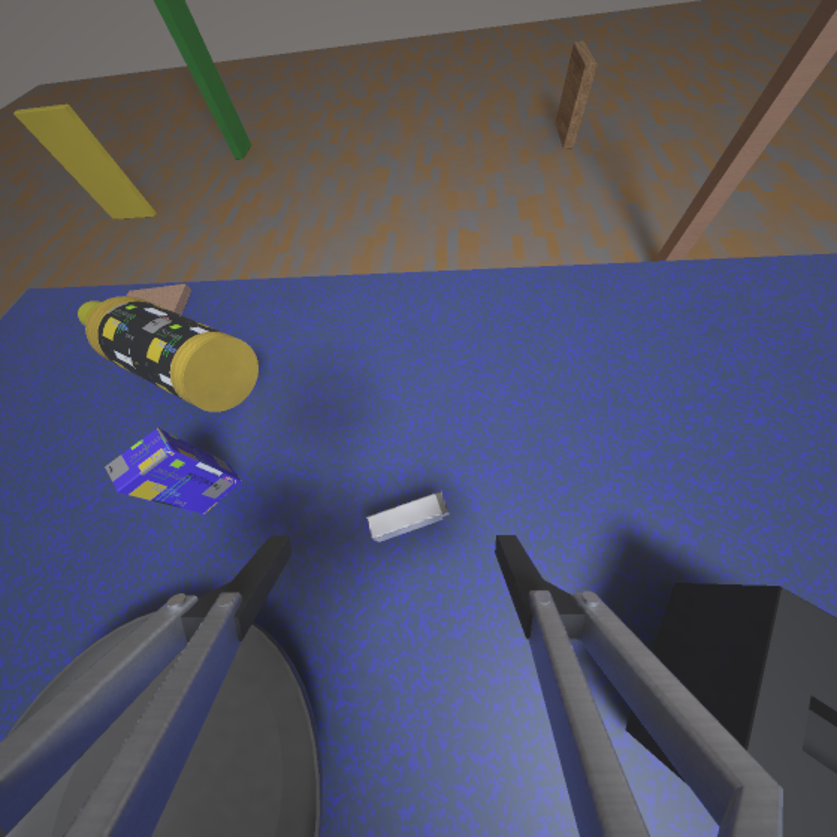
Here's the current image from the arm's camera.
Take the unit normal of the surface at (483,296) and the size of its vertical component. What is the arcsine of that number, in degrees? approximately 90 degrees
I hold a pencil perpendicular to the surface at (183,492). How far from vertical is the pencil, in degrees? approximately 90 degrees
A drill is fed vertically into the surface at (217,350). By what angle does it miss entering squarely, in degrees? approximately 90 degrees
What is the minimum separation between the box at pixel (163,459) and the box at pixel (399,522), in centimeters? approximately 12 cm
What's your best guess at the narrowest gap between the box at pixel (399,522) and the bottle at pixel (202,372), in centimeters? approximately 17 cm
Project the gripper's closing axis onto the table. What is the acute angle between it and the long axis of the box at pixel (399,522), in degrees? approximately 18 degrees
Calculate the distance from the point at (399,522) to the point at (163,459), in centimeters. approximately 15 cm
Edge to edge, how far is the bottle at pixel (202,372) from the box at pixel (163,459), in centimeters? approximately 4 cm
